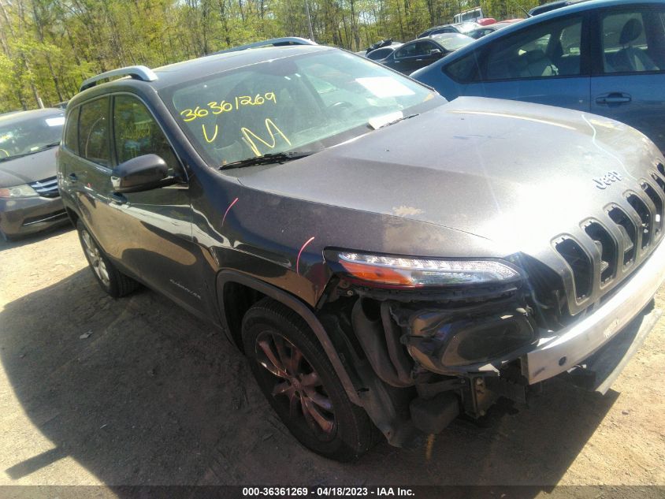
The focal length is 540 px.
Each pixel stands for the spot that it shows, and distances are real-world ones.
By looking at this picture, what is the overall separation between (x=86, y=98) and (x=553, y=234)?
12.3 ft

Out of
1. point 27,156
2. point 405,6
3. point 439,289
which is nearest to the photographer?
point 439,289

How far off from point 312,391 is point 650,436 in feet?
5.01

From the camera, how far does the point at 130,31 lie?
2723cm

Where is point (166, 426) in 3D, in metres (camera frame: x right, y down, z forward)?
(-0.97, 1.03, 3.12)

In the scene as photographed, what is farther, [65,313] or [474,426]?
[65,313]

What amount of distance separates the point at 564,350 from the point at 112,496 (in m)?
2.25

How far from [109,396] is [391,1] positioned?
37.7 m

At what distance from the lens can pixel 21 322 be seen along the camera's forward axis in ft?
16.2

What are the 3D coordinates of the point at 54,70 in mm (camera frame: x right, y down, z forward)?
(-13123, -8450, 25288)

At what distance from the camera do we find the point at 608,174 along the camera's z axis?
2304mm

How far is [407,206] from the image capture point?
6.81 feet

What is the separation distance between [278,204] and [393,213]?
54 cm

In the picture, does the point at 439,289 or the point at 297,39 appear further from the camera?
the point at 297,39

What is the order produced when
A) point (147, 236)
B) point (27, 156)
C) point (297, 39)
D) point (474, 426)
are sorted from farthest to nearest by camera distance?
point (27, 156)
point (297, 39)
point (147, 236)
point (474, 426)

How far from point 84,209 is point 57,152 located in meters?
1.08

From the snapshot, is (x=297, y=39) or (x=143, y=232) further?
(x=297, y=39)

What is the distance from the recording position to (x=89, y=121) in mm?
4198

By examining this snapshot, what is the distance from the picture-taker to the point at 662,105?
3.95 metres

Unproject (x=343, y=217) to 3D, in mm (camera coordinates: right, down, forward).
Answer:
(44, -126, 2084)

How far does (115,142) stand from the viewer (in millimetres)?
3696

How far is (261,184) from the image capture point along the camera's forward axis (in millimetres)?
2486

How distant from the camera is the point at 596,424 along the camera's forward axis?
2.52 metres
